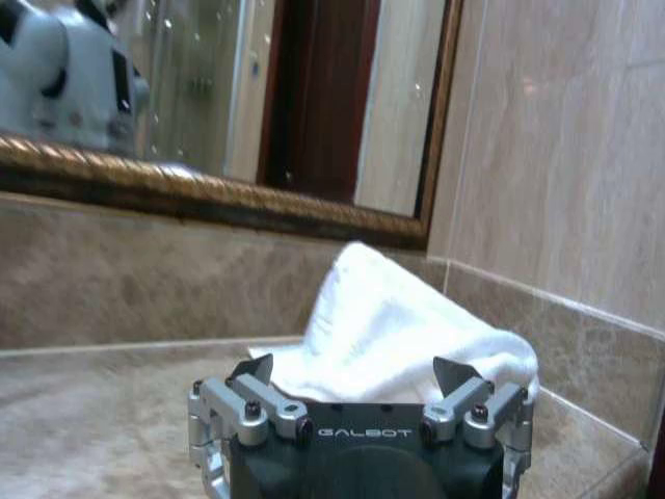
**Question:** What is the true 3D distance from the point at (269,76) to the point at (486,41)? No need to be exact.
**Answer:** 110 centimeters

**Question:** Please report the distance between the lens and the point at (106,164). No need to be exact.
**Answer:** 38 centimeters

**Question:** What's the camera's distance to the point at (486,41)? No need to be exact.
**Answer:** 72 centimeters

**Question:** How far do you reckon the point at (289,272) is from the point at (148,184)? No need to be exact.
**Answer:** 21 centimeters

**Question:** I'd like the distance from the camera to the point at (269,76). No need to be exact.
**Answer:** 158 centimeters

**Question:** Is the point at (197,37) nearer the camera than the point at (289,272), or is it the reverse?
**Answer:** The point at (289,272)

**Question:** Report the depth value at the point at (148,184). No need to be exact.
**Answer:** 40 centimeters

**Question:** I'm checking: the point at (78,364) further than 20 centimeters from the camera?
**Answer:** Yes

